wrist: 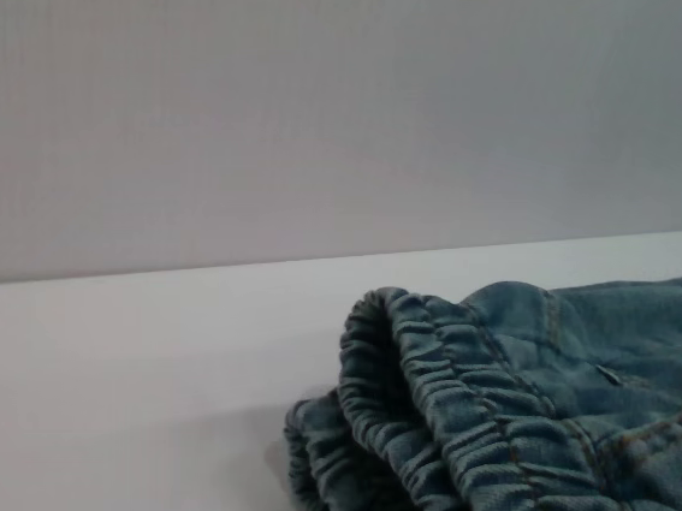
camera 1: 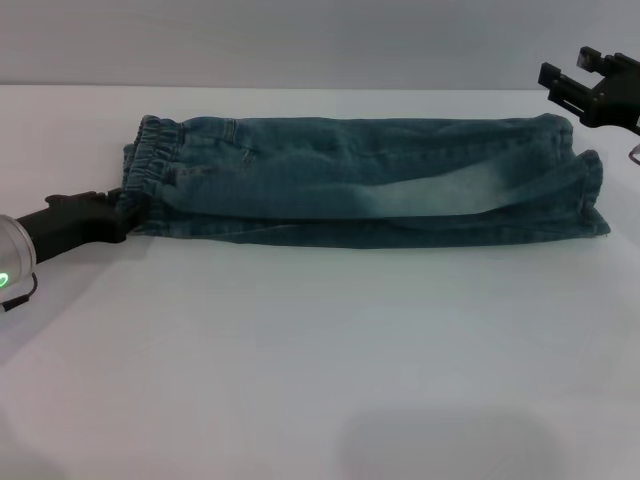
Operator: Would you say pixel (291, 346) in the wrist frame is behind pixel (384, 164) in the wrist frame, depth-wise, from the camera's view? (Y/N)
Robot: N
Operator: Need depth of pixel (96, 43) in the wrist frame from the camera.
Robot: roughly 286 mm
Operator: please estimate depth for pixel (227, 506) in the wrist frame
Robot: roughly 243 mm
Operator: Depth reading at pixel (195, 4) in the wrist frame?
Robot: roughly 293 mm
